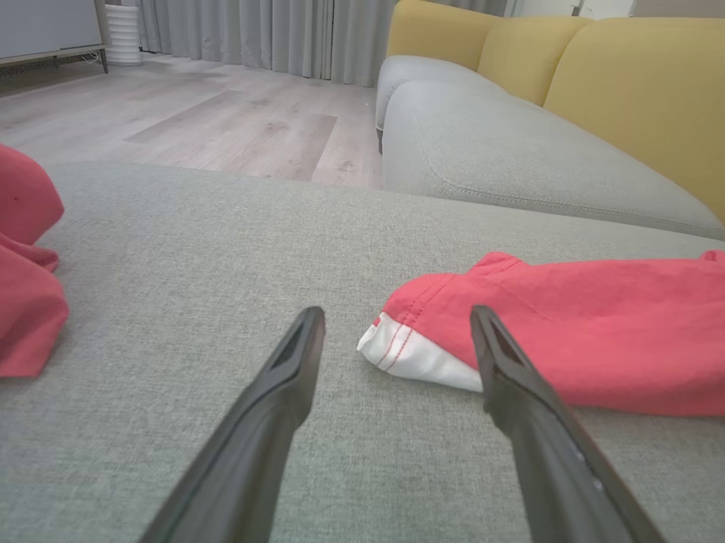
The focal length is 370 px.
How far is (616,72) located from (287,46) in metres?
2.97

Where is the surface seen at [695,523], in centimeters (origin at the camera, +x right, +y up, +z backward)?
(12.7, -9.7, -12.0)

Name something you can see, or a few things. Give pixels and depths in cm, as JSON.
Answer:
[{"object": "pale wooden floor", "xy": [214, 121], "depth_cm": 184.7}, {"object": "yellow backrest", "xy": [704, 114], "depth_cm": 70.1}]

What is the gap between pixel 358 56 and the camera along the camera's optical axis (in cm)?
328.4

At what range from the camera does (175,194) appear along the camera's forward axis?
0.31 meters

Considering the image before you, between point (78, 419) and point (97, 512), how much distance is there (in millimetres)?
38

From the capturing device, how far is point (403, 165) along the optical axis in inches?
29.85

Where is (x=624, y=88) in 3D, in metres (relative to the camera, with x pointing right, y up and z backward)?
(0.729, 0.515, -0.970)

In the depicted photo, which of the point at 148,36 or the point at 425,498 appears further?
the point at 148,36

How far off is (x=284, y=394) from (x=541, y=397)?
0.05 metres

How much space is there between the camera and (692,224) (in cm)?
54.8

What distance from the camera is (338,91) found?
2.96 metres

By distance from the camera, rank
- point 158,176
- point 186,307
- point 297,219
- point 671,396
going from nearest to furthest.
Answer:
point 671,396 < point 186,307 < point 297,219 < point 158,176

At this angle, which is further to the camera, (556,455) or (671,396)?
(671,396)

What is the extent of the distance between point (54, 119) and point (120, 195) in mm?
1752

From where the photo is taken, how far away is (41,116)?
5.230 feet

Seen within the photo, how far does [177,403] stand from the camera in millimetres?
149

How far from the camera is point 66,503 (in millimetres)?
118
